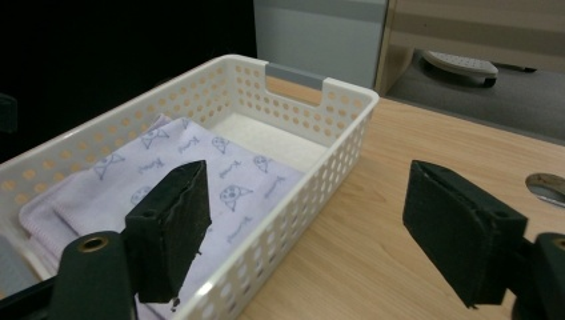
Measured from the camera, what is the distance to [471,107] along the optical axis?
1.40m

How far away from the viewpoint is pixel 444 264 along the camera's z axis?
78 millimetres

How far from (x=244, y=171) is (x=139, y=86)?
1.09 meters

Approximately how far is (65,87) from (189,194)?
116.4 centimetres

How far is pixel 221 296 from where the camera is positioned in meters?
0.17

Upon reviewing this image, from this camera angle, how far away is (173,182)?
0.08 m

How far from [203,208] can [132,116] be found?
0.25m

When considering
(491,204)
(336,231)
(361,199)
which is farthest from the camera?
(361,199)

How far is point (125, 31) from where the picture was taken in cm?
105.2

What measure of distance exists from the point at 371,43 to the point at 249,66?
3.609 ft

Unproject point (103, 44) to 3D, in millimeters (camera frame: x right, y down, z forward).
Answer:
(-627, -403, 1008)

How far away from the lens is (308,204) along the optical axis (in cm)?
23.7

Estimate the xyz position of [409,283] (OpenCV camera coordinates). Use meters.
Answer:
(0.099, 0.096, 0.224)

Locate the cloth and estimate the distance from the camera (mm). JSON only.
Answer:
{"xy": [231, 184], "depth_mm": 274}

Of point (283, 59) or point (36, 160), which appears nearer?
point (36, 160)

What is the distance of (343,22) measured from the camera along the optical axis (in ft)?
4.21

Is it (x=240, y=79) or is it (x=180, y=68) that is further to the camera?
(x=180, y=68)

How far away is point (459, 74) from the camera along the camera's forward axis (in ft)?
5.09
